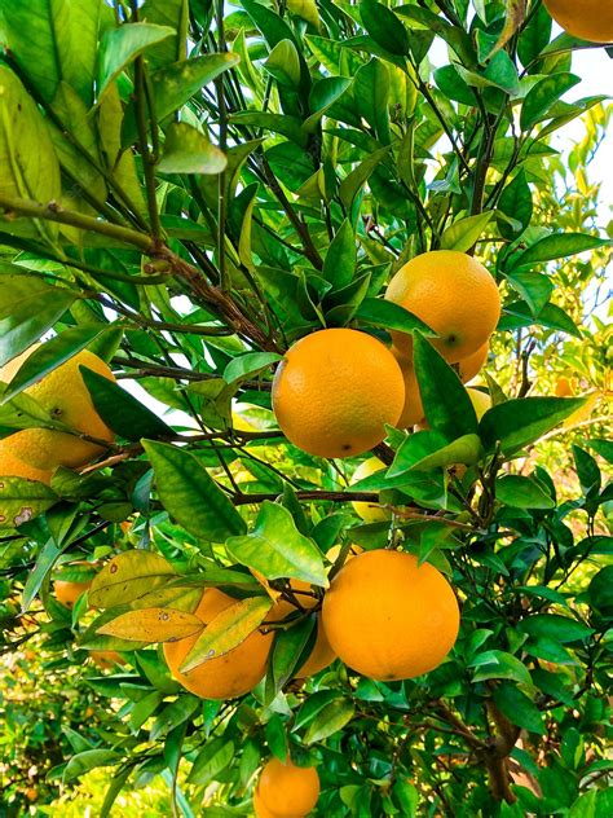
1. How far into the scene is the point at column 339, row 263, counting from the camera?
It's about 0.624 metres away.
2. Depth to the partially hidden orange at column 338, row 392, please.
I'd estimate 0.581 metres.
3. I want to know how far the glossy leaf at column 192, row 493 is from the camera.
It's 0.588 metres away.
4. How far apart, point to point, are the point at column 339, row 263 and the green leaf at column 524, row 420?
They're about 0.144 metres apart.
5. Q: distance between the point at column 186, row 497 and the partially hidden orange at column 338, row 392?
It comes to 0.102 metres.
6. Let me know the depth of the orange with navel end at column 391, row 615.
Looks like 0.593 metres.
